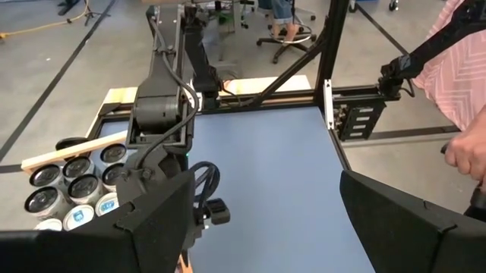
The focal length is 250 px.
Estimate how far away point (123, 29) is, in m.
3.43
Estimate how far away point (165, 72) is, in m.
0.33
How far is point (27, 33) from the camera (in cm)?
337.5
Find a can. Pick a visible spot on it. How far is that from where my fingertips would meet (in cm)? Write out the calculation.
Where the fingertips would meet: at (268, 181), depth ≈ 11.0 cm
Can: at (46, 205), depth ≈ 44.2 cm
Forward = object depth - fingertip depth = 44.2 - 11.0 = 33.2 cm
Right of the fingertips ≈ -37.1 cm
Down from the fingertips ≈ 10.3 cm
Distance = √(forward² + right² + down²) = √(33.2² + (-37.1)² + 10.3²) = 50.8 cm
